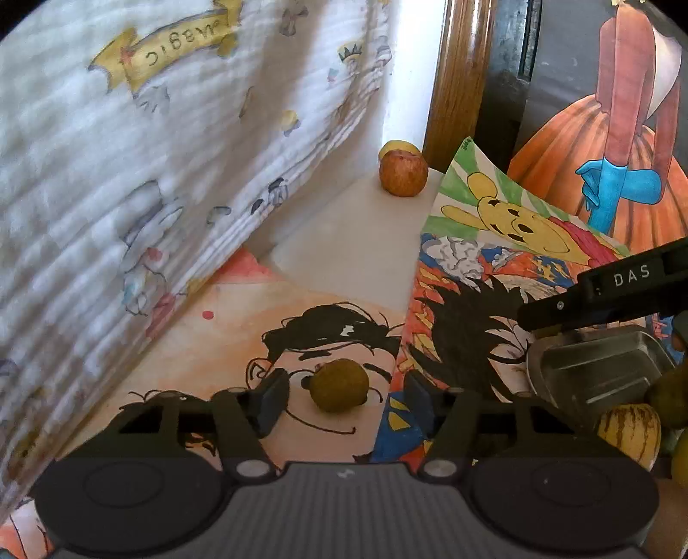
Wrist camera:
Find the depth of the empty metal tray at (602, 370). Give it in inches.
approximately 7.4 inches
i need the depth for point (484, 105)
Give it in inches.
approximately 21.4 inches
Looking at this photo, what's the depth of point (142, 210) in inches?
approximately 3.9 inches
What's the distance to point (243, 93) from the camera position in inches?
approximately 4.8 inches
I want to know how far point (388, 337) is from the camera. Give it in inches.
approximately 7.9 inches
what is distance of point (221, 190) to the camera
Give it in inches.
approximately 5.8 inches
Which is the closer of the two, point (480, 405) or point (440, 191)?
point (480, 405)
